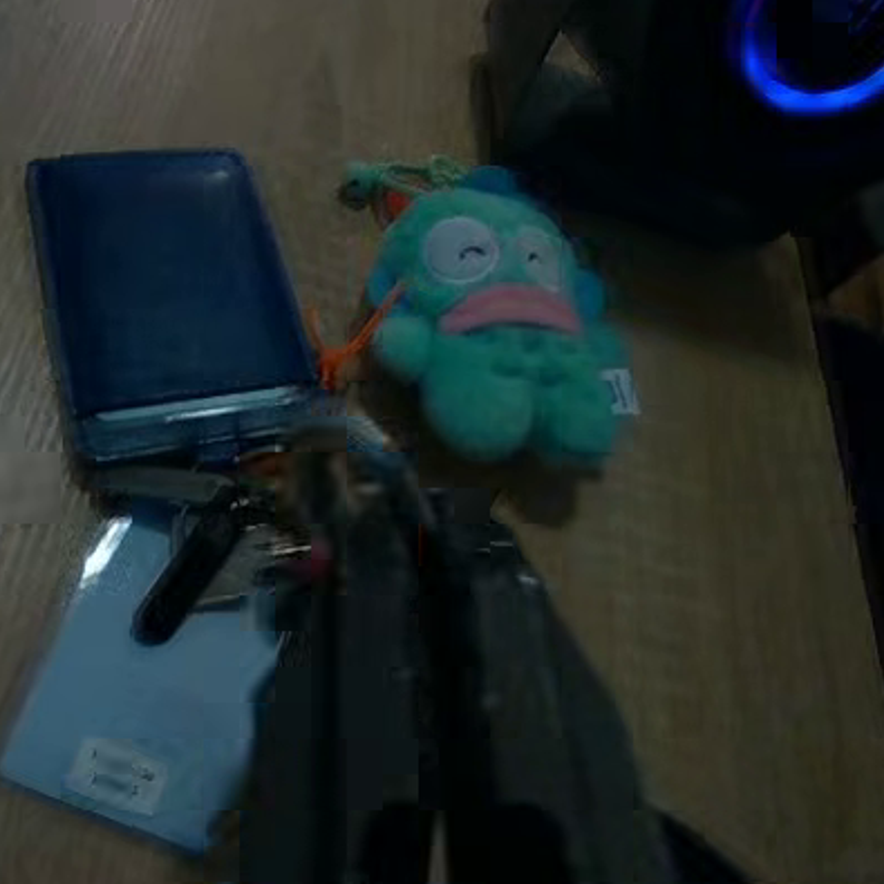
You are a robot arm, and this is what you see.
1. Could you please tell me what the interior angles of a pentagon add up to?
The interior angles of a pentagon add up to 540 degrees.
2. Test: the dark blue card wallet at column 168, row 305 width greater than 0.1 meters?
no
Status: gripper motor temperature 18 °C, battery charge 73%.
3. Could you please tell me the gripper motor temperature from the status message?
The gripper motor temperature is 18 °C.
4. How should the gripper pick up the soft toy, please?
Please grasp it gently around its soft body, taking care not to pull on the cords beside it.
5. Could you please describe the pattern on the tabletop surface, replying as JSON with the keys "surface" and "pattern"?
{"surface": "tabletop", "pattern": "wood grain"}
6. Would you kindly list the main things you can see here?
Plush toy, dark blue case, light blue flat item, small metal items, glowing blue ring, gripper
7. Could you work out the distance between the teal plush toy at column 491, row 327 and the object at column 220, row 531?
It comes to 0.098 meters.
